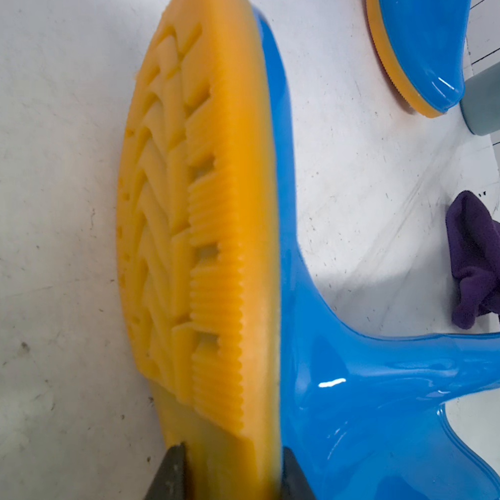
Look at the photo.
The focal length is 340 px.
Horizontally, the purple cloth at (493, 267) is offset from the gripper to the right.
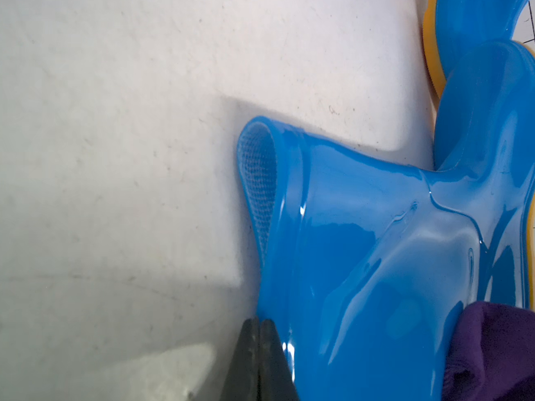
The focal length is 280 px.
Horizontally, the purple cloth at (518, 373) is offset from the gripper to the right.
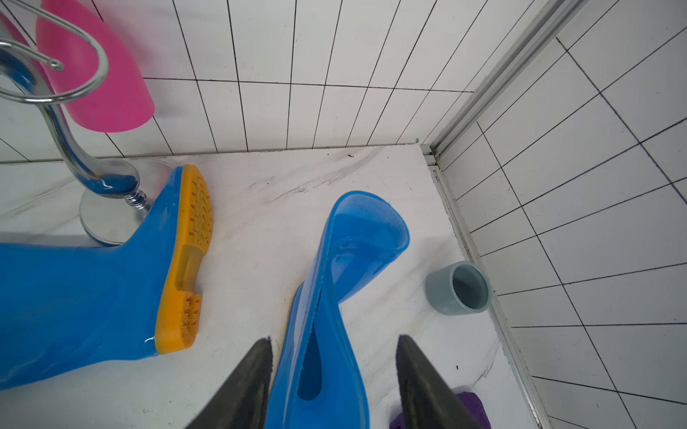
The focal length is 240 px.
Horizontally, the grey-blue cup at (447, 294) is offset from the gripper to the right.
